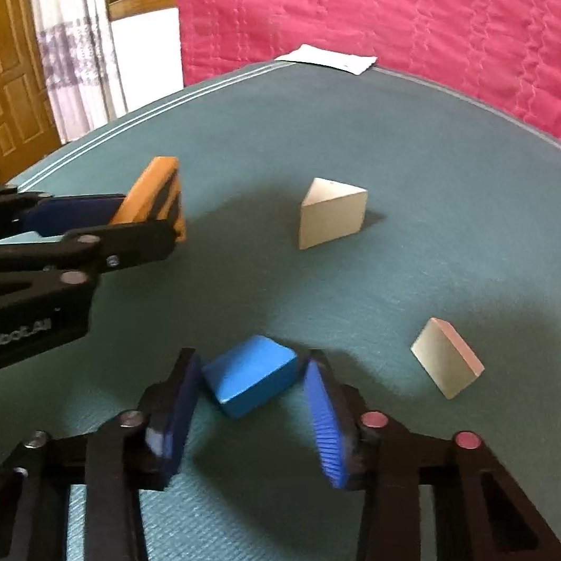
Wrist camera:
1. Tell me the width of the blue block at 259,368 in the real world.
~3 centimeters
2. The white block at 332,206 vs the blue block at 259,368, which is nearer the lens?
the blue block
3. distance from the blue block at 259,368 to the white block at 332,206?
~9 centimeters
